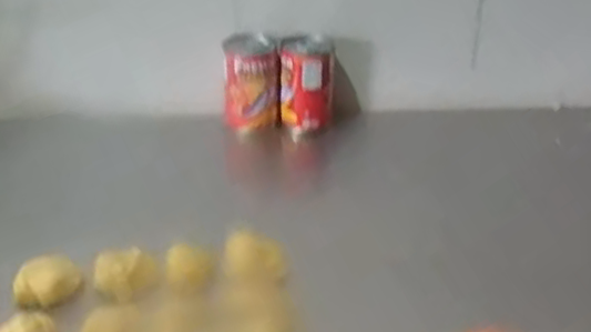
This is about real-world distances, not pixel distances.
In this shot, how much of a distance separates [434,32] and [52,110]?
39.5cm

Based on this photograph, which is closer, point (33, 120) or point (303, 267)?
point (303, 267)

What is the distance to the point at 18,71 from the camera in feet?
2.364

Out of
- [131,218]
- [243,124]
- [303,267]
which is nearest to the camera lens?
[303,267]

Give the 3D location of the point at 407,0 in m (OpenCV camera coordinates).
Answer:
(0.112, -0.165, 0.713)

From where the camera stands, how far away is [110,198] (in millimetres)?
758

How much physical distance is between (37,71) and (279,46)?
24.6cm

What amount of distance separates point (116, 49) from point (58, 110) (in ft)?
0.288

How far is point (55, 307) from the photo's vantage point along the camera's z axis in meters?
0.510

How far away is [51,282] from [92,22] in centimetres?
30.8

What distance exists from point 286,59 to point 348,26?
8.8cm

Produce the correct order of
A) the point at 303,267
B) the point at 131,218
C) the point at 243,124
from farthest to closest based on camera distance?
the point at 131,218 → the point at 243,124 → the point at 303,267

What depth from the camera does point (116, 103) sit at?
0.742 meters

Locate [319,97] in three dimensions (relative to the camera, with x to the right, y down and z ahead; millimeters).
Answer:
(23, -66, 689)

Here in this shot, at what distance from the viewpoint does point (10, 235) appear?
741 mm

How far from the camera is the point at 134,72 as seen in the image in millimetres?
734

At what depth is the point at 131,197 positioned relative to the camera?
0.759 metres

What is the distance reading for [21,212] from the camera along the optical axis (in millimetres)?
744

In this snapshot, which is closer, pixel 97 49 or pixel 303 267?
pixel 303 267

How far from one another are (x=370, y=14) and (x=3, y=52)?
1.198ft

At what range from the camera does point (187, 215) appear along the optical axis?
0.764 meters

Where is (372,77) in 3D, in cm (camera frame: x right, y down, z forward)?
(8.0, -9.2, 74.5)
